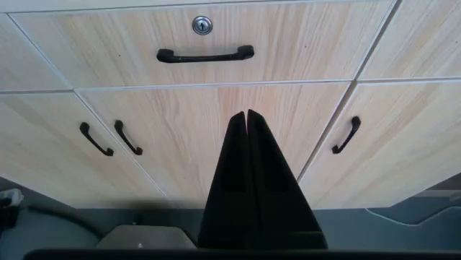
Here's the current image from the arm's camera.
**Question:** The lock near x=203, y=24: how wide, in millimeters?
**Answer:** Looks like 25 mm.

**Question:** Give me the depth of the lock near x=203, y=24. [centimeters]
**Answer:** I'd estimate 29.4 cm.

